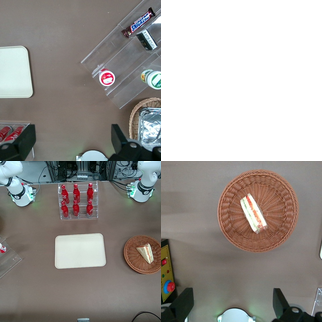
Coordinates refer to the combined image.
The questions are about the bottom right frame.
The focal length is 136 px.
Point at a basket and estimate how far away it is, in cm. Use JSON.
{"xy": [278, 224], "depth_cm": 54.1}
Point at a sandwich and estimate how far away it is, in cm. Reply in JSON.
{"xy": [253, 213], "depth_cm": 45.5}
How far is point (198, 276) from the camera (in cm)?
65.0
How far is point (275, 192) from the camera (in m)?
0.51
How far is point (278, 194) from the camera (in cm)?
50.8
